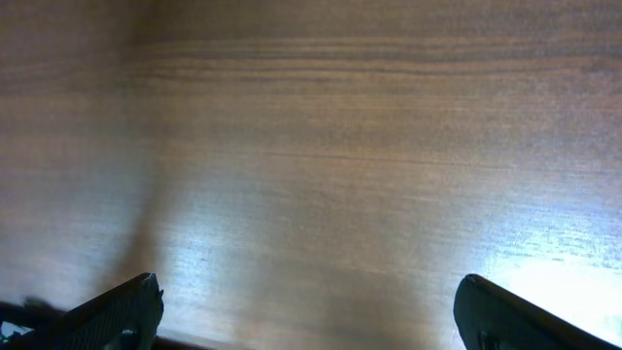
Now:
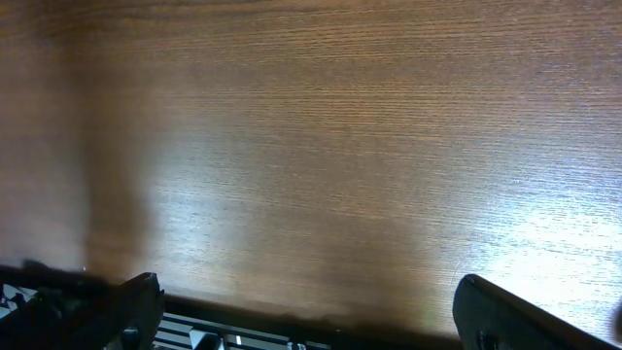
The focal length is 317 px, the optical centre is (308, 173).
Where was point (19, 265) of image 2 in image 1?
[20, 302]
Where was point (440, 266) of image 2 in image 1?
[441, 323]
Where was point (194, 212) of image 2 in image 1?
[202, 258]
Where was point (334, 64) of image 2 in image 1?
[342, 128]
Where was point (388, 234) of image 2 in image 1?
[390, 289]
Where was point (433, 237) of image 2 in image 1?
[435, 293]
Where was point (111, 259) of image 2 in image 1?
hidden
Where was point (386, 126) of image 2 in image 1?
[389, 186]
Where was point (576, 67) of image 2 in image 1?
[562, 143]
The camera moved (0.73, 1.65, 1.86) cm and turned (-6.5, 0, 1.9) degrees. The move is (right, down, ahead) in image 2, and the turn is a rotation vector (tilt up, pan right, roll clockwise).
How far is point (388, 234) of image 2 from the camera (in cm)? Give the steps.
Match in image 1: (390, 289)
Lens distortion: small
Without the rotation = (390, 289) rotated by (6.5, 0, -1.9) degrees = (390, 247)
Parallax in y = 247 − 234 = 13 px
Pixels from centre = 247 − 173 = 74 px
Depth = (focal length × move down − pixels from centre × move ahead) / parallax = (317 × 1.65 − 74 × 1.86) / 13 = (523.05 − 137.64) / 13 = 385.41 / 13 = 29.6 cm
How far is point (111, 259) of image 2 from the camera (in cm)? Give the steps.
Match in image 1: hidden, so can't triangulate
Estimated depth ≈ 41.3 cm
